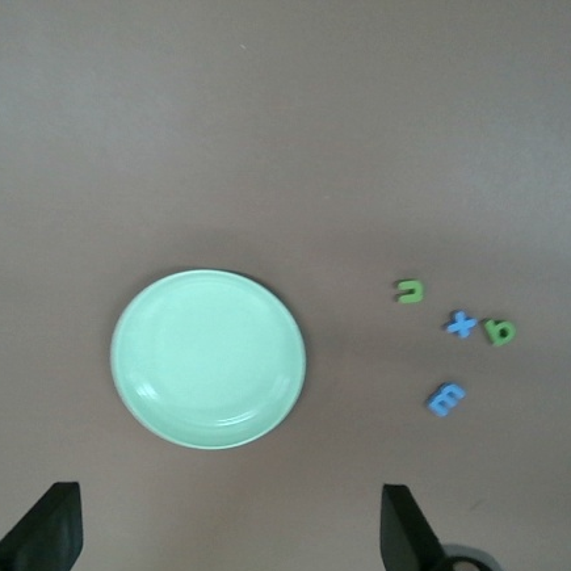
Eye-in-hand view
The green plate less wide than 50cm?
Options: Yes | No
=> Yes
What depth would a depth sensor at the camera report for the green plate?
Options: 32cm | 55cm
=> 55cm
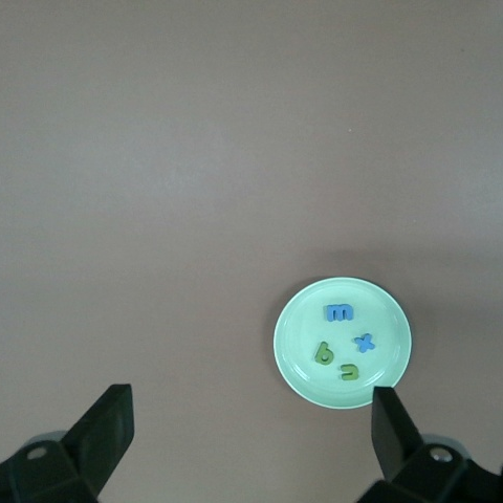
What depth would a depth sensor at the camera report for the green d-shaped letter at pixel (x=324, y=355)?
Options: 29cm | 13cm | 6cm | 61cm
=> 61cm
